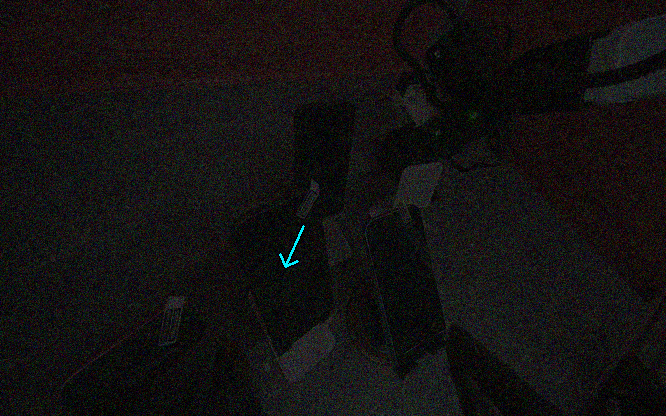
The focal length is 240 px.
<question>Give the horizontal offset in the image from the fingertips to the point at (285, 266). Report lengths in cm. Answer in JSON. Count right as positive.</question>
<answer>{"right_cm": -3.6}</answer>
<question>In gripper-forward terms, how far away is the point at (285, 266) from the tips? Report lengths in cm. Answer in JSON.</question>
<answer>{"estimate_cm": 9.1}</answer>
